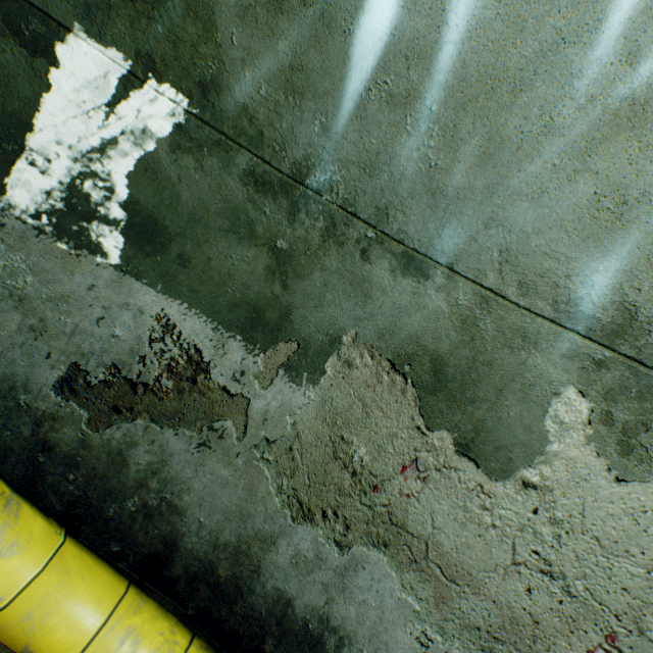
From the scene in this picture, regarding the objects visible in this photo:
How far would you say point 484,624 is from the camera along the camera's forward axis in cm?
149

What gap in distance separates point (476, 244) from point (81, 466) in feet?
8.40

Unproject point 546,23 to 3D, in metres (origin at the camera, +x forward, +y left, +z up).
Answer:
(1.17, -0.79, 1.08)

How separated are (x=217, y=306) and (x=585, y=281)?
1792 mm

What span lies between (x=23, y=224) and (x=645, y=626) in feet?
10.8

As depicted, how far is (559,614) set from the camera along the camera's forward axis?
53.9 inches

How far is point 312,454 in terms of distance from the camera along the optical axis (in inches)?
72.7

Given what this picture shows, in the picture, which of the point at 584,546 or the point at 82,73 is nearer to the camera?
the point at 584,546

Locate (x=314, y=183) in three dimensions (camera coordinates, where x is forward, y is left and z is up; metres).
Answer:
(1.69, 0.06, 0.74)

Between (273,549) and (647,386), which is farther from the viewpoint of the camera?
(273,549)

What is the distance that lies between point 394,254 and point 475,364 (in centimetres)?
69

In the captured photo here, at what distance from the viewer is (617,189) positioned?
4.15 ft

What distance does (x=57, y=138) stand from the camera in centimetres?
164

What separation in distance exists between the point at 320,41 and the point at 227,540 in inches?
105

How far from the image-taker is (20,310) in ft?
5.93

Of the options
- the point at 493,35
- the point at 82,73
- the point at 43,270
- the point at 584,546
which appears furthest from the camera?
the point at 43,270

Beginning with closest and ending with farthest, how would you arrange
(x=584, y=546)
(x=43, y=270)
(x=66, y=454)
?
(x=584, y=546)
(x=43, y=270)
(x=66, y=454)

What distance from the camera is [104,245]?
1.79m

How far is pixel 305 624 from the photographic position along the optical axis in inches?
71.5

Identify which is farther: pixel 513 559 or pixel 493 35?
pixel 513 559

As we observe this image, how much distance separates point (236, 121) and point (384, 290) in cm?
113

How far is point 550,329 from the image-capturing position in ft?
4.82

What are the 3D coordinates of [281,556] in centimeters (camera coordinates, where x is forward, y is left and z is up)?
(187, 26, -132)
